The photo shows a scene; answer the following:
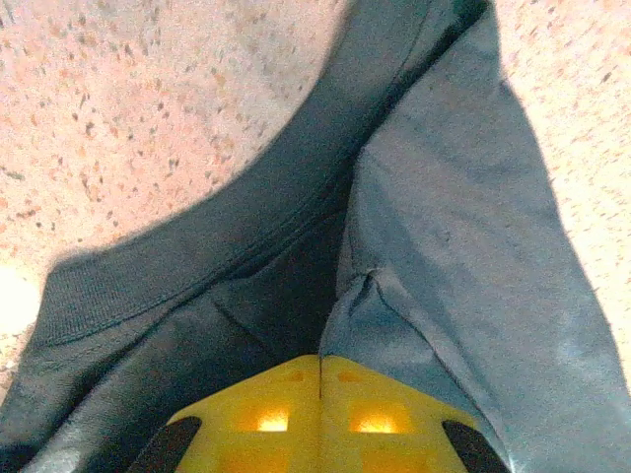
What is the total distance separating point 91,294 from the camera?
0.134m

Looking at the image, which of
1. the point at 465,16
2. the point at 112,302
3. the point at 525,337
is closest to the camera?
the point at 112,302

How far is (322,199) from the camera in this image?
15.9cm

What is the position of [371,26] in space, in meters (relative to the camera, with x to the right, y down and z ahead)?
(0.021, -0.081, 0.146)

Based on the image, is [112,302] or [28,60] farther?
[112,302]

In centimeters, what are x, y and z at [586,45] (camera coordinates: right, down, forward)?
(13.0, -9.2, 18.3)

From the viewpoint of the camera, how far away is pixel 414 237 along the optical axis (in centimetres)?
17.9

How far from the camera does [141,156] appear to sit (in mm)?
132

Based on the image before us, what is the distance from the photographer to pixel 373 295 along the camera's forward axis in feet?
0.509

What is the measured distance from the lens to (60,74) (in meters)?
0.118

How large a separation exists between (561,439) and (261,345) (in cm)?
23.3

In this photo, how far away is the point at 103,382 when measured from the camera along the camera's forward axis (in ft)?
0.436

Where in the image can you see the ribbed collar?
[188, 267]

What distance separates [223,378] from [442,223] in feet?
0.394

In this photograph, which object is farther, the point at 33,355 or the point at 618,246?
the point at 618,246

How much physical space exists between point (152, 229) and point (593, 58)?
0.218m

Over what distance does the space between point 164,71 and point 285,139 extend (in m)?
0.047

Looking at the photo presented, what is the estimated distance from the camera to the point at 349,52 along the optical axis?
0.480 feet
